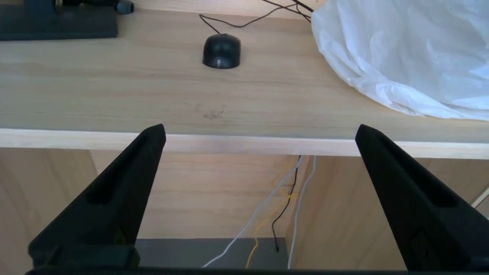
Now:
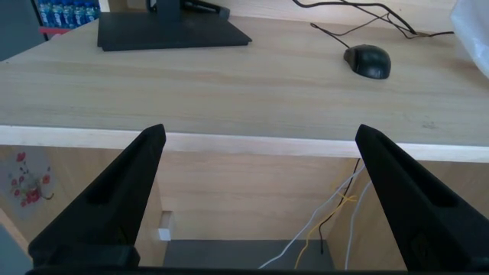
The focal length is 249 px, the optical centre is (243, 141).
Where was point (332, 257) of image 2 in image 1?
[285, 255]
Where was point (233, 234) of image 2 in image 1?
[187, 231]
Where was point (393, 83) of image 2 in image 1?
[235, 73]
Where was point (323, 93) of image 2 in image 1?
[140, 83]
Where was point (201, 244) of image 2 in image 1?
[154, 241]
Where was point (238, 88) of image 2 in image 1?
[50, 79]
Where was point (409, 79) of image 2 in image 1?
[261, 69]
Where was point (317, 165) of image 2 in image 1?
[258, 162]
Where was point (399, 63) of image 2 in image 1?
[270, 53]
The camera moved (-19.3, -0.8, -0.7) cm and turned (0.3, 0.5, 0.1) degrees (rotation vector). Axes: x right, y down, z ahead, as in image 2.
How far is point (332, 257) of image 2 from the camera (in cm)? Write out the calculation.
Same point in image 1: (285, 255)
Lens distortion: small
Corrected for the turn = (285, 255) rotated by (-0.3, -0.5, -0.1) degrees = (283, 256)
Disparity in x = 283 - 332 = -49 px
Pixels from centre = 283 - 243 = 40 px
Depth = (focal length * move right - pixels from centre * move ahead) / disparity = (249 * (-19.3) - 40 * (-0.7)) / (-49) = (-4805.7 - (-28)) / (-49) = -4777.7 / (-49) = 97.5 cm
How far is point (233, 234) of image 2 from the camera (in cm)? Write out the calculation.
Same point in image 1: (187, 231)
Lens distortion: small
Corrected for the turn = (187, 231) rotated by (-0.3, -0.5, -0.1) degrees = (185, 233)
Disparity in x = 185 - 233 = -48 px
Pixels from centre = 185 - 243 = -58 px
Depth = (focal length * move right - pixels from centre * move ahead) / disparity = (249 * (-19.3) - (-58) * (-0.7)) / (-48) = (-4805.7 - 40.6) / (-48) = -4846.3 / (-48) = 101.0 cm
